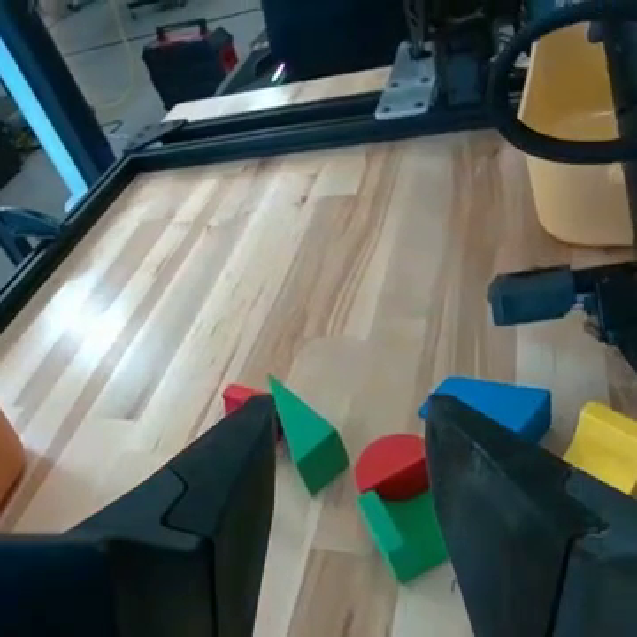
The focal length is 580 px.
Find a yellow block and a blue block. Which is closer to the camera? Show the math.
Yellow block: pixel (609, 452), depth ~ 23.2 cm
Blue block: pixel (515, 406), depth ~ 26.5 cm
Compare the depths: 23.2 < 26.5
Answer: yellow block
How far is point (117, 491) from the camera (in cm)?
32.2
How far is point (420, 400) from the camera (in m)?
0.309
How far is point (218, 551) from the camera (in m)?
0.061
